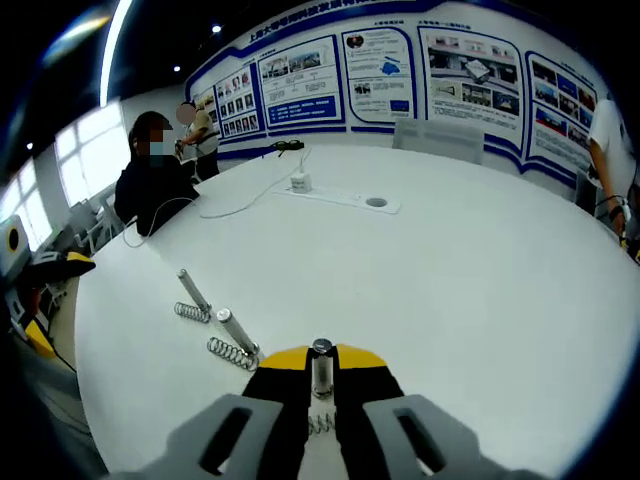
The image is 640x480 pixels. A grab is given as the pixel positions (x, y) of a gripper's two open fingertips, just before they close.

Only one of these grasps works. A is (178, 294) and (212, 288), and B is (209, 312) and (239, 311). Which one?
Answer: A

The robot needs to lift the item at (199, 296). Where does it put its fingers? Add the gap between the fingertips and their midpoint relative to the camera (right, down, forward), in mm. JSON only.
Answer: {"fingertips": [[178, 298], [206, 279]], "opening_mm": 42, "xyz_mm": [-147, 47, 199]}

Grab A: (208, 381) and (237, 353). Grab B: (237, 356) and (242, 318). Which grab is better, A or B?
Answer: B

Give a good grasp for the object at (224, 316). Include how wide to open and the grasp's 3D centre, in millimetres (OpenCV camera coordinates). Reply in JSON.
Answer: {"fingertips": [[238, 353], [239, 320]], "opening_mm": 32, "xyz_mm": [-69, 73, 151]}

